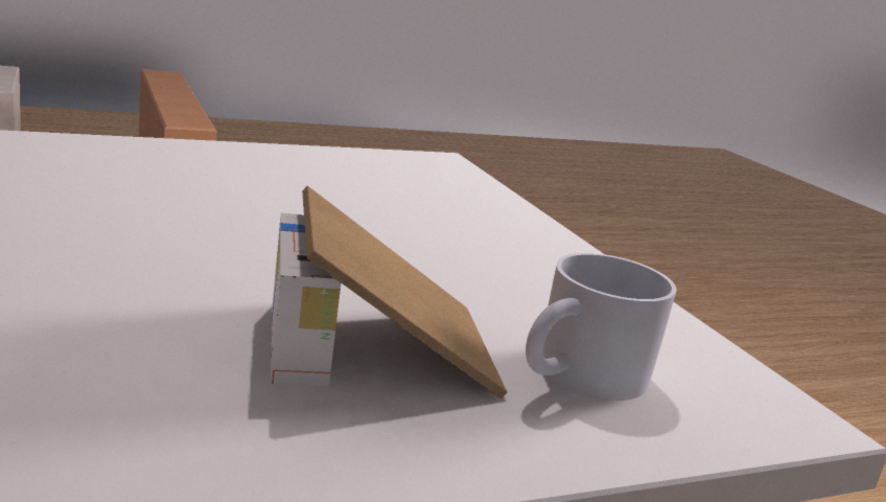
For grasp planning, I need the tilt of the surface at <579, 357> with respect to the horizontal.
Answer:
89°.
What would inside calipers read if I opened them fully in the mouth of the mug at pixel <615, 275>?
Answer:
0.069 meters.
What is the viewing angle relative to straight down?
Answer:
70°.
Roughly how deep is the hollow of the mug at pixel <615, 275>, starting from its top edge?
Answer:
0.058 meters.
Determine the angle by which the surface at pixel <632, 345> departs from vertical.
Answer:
1°.
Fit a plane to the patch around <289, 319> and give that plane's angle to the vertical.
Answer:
0°.
